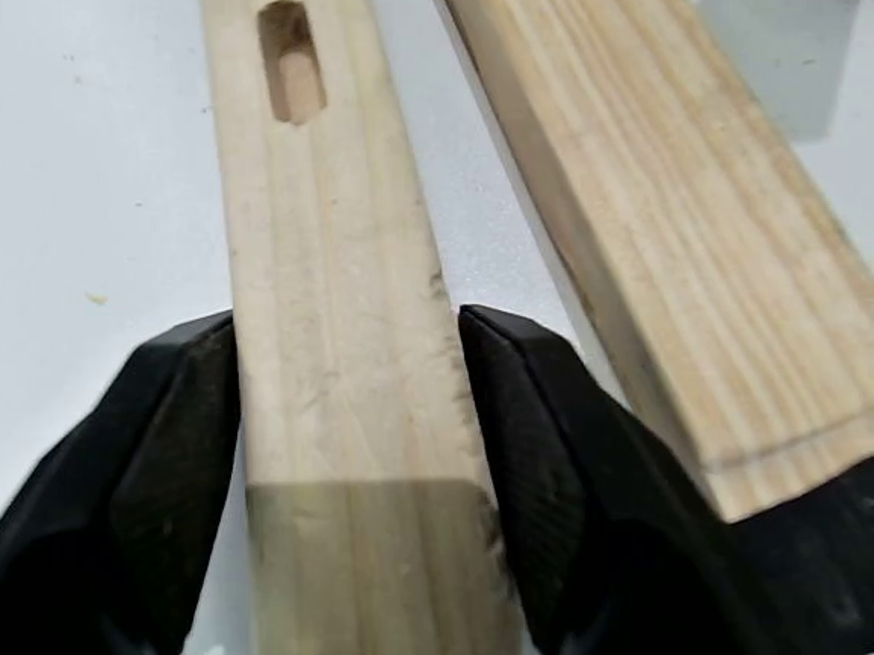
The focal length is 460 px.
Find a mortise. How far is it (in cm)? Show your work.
Position in the image: (294, 79)
Edges: (264, 67), (316, 56)
Size in pixels = √((316 − 264)² + (67 − 56)²) = 53 px
Physical size ≈ 1.2 cm
Depth = focal length × physical size / size in pixels = 460 × 1.2 / 53 = 10.4 cm
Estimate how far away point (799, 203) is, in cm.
8.5
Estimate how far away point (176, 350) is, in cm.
7.1
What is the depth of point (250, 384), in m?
0.08
